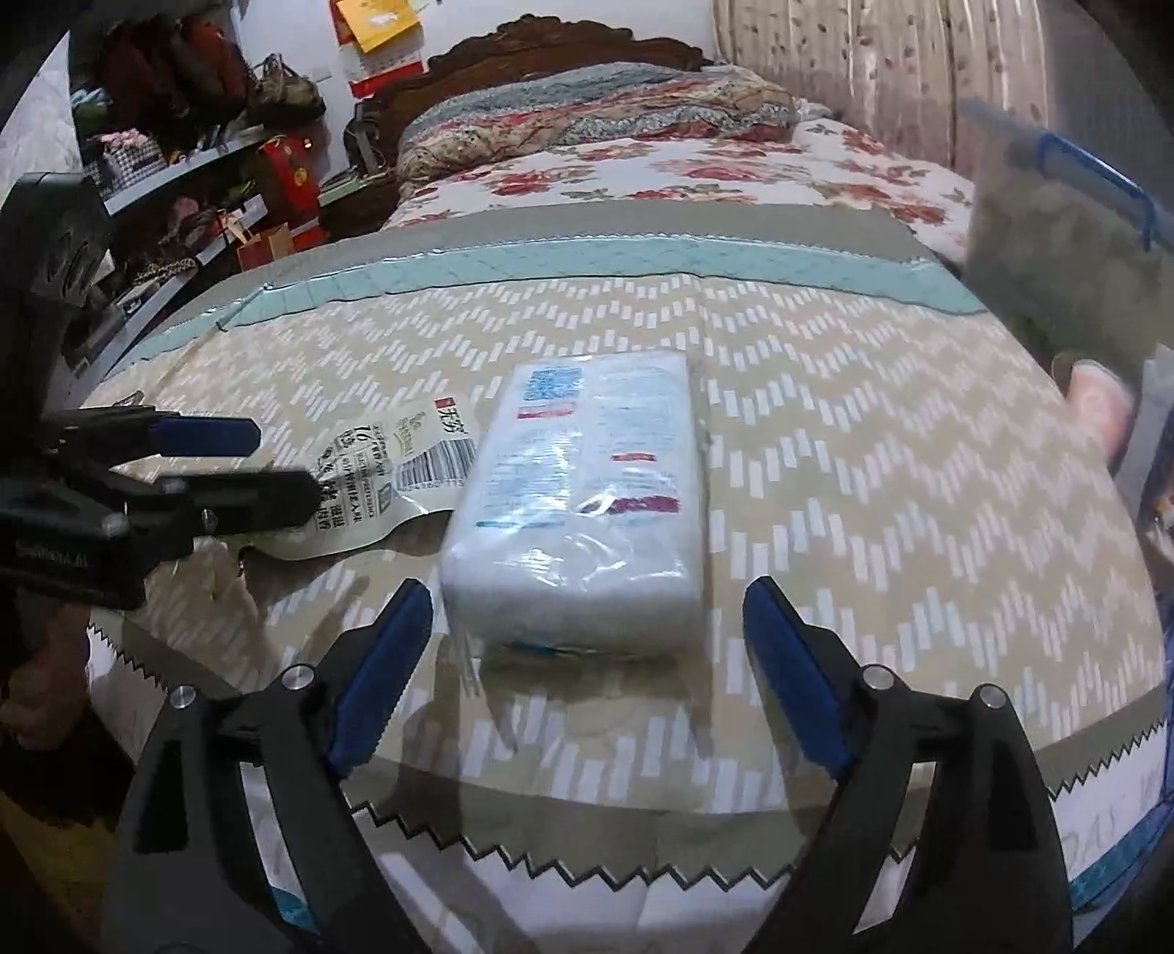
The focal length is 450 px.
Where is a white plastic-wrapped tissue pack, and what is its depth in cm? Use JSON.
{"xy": [572, 544], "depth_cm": 9.8}
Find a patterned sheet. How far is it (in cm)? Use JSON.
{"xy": [829, 164], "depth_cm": 82.1}
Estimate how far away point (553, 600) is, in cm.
9.4
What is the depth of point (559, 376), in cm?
14.5
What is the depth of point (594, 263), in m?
0.294
